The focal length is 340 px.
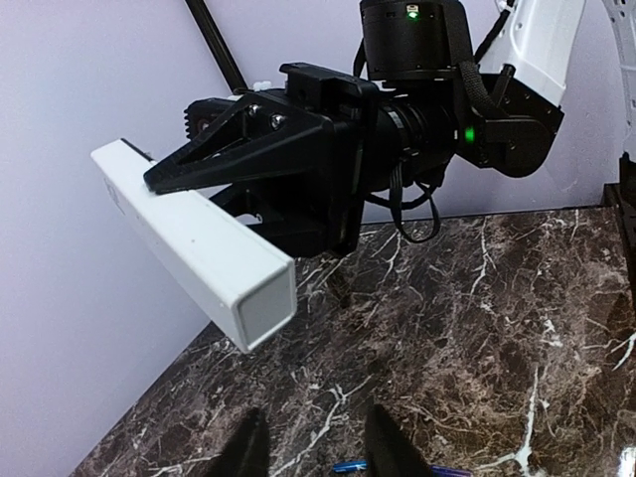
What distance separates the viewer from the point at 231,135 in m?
0.162

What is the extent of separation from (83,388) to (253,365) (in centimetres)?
33.1

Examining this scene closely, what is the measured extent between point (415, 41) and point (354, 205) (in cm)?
11.0

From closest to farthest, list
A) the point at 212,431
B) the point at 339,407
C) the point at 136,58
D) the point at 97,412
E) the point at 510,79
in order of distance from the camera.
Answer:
1. the point at 510,79
2. the point at 339,407
3. the point at 212,431
4. the point at 97,412
5. the point at 136,58

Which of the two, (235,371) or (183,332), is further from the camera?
(183,332)

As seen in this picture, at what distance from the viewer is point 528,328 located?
333 millimetres

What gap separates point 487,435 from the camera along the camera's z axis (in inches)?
10.13

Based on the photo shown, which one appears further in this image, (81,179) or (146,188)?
(81,179)

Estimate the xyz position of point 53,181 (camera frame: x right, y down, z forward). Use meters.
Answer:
(-0.450, -0.103, 0.476)

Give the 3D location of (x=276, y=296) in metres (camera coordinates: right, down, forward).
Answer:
(-0.010, 0.017, 0.102)

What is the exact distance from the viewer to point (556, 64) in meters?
0.173

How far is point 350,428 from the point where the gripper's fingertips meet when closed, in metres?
0.293

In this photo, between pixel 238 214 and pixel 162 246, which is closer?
pixel 162 246

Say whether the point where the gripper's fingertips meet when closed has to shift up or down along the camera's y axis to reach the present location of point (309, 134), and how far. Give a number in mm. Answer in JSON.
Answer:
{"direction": "up", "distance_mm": 97}

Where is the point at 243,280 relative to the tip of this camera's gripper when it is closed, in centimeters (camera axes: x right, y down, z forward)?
(-2.1, -4.3, 0.2)

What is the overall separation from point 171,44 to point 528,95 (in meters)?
0.748

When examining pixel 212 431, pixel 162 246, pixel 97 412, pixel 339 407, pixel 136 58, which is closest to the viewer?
pixel 162 246

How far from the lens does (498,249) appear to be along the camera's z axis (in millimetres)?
471

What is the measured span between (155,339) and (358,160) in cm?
60.0

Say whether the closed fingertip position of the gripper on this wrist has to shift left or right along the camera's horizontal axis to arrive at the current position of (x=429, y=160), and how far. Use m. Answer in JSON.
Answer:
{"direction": "right", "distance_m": 0.075}

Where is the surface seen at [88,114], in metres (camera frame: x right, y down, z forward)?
(-0.418, -0.237, 0.523)

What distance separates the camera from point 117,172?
14.4cm

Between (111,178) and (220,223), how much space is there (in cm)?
7.4

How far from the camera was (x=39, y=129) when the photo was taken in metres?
0.452

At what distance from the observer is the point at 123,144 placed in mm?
165

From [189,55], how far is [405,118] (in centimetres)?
70.5

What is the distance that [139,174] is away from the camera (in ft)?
0.462
